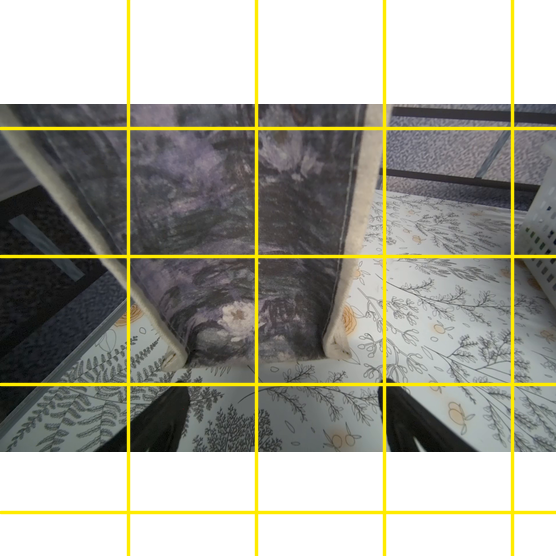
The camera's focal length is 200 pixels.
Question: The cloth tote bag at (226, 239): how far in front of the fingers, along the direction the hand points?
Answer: approximately 65 millimeters

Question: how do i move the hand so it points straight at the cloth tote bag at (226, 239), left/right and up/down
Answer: left 37 millimeters and up 50 millimeters

